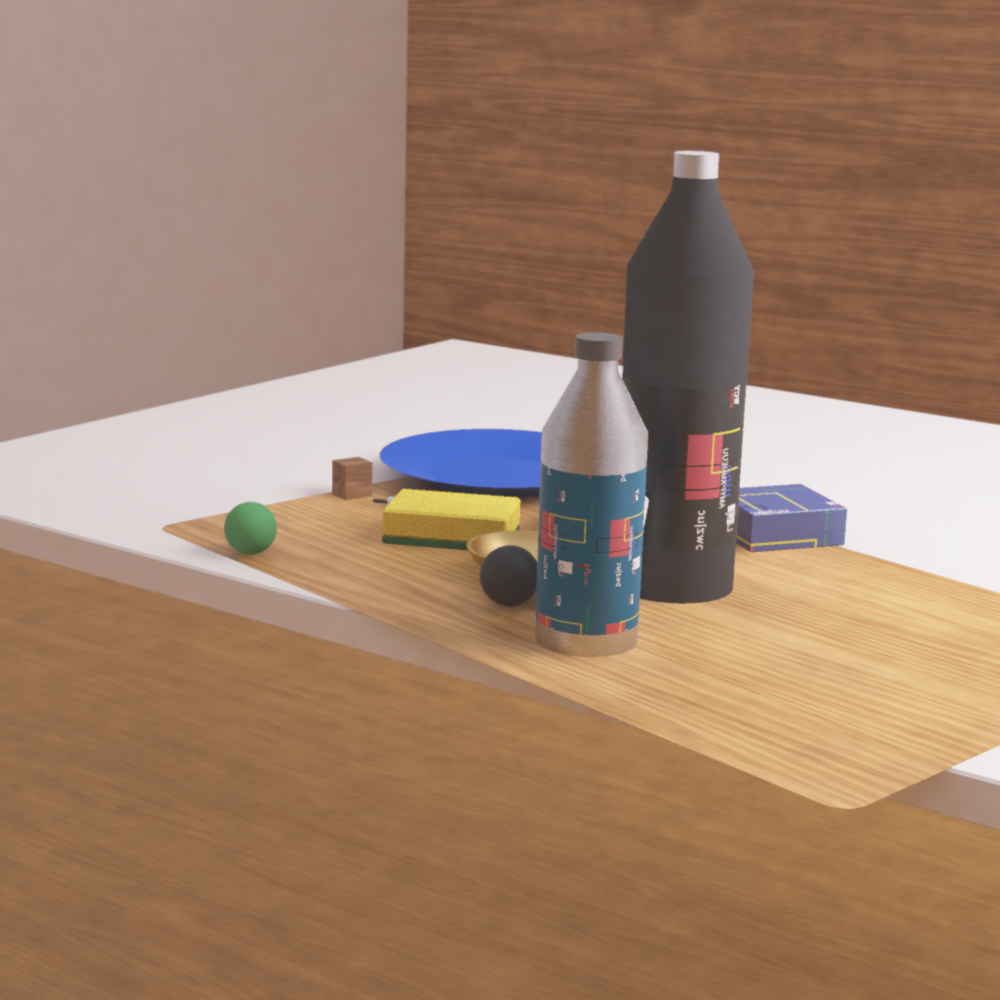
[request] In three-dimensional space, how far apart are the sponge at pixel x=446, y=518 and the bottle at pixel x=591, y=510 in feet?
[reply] 0.9
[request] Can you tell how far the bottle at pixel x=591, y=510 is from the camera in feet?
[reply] 3.8
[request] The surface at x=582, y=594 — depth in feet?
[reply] 3.9
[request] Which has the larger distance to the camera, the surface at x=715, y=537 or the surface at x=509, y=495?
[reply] surface at x=509, y=495
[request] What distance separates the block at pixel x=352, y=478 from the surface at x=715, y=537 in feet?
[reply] 1.2
